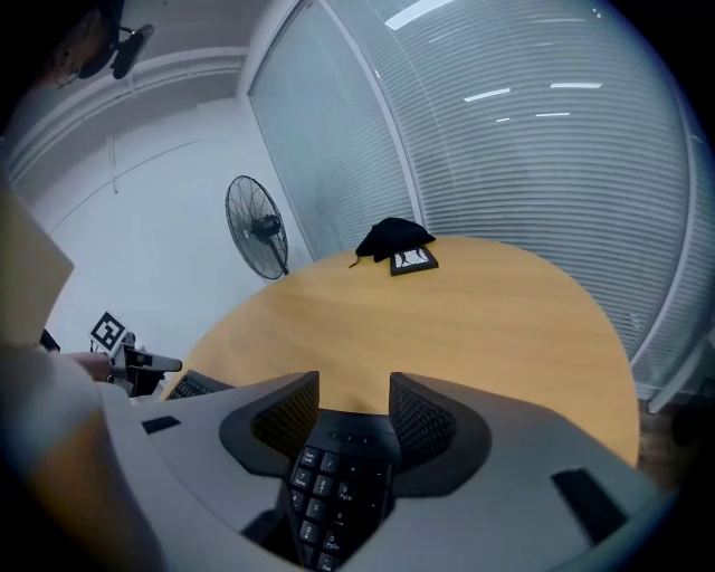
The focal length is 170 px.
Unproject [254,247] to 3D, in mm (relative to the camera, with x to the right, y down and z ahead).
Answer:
(-774, -316, 1142)

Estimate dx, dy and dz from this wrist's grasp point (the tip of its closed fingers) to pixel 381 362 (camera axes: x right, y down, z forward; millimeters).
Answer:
(37, 36, 87)

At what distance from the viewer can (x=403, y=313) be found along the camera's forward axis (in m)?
0.261

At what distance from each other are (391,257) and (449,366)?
0.369 m

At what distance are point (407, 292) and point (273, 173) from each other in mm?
1537

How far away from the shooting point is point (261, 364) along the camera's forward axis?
0.846ft

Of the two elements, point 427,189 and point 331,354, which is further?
point 427,189

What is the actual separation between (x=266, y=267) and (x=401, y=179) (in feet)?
3.686

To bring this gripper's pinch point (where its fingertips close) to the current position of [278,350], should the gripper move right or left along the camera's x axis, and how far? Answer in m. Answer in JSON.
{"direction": "left", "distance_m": 0.135}

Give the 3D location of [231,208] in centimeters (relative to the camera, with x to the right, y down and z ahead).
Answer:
(-90.2, -58.5, 98.8)

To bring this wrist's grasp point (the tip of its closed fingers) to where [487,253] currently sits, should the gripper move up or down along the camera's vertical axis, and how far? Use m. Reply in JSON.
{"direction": "up", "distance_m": 0.136}

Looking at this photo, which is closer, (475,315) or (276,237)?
(475,315)

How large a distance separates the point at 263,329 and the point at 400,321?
325mm

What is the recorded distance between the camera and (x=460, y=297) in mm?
242

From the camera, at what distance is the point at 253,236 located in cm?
108.1

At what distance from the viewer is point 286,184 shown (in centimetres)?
116.9

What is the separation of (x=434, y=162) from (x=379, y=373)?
0.703 m

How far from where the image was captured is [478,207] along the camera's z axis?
494 millimetres

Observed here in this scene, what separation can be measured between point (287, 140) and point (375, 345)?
54.11 inches

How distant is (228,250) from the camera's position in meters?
1.172

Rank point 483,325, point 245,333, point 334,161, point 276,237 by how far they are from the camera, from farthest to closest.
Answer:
1. point 276,237
2. point 334,161
3. point 245,333
4. point 483,325

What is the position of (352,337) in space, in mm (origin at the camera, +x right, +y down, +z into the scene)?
(-7, 74, 252)

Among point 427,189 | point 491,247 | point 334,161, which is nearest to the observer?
point 491,247

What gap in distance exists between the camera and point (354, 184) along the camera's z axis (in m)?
0.795

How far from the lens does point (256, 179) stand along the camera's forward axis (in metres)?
1.162

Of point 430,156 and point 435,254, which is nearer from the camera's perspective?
point 435,254

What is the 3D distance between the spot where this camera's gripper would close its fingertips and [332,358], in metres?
0.130
